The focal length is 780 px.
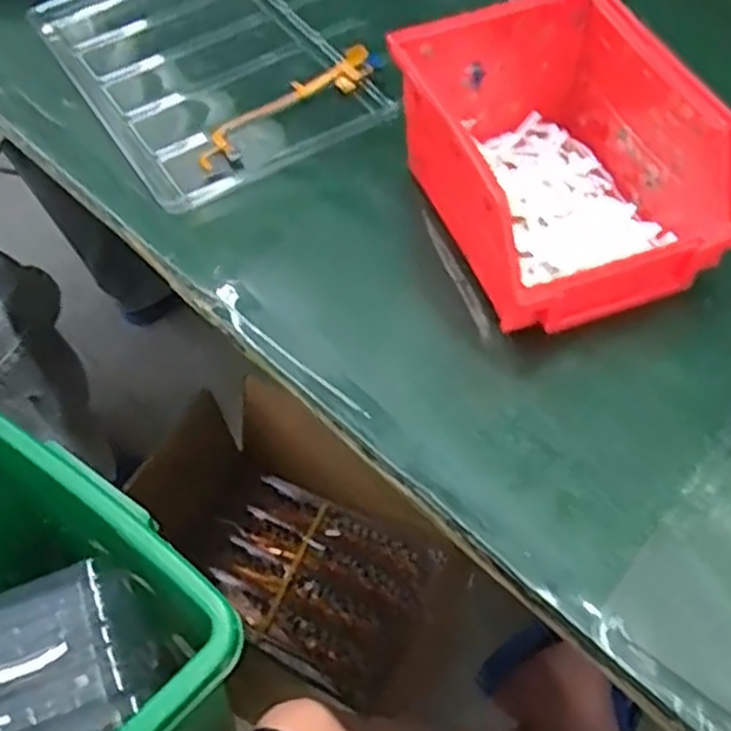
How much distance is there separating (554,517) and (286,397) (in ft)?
2.17

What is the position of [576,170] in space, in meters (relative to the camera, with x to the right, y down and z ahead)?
(0.107, -0.099, 0.418)

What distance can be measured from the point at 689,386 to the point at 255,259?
206mm

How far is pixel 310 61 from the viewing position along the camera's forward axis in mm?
488

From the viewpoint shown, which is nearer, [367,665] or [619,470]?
[619,470]

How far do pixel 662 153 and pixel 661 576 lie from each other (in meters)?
0.19

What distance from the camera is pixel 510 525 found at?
30.3 centimetres

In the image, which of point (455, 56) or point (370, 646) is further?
point (370, 646)

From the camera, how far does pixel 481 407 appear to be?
338 mm

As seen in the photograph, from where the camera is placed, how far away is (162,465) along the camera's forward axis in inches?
33.49

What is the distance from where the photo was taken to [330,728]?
0.51 m

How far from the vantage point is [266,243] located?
1.294ft

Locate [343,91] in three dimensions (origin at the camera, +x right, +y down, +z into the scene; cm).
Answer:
(-1.3, -15.8, 46.8)

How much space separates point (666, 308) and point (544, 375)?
2.56 inches

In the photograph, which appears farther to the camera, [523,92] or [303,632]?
[303,632]

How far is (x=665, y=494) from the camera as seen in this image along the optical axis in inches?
12.06

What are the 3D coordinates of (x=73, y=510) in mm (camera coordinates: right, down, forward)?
(-251, 125, 654)

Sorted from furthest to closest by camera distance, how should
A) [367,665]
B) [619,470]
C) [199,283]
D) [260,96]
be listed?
[367,665], [260,96], [199,283], [619,470]

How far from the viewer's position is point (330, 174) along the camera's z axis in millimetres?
424

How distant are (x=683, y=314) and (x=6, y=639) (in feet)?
1.37

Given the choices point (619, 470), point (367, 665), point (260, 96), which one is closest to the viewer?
point (619, 470)

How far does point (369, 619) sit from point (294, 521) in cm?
14.3

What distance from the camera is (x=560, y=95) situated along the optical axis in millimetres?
427
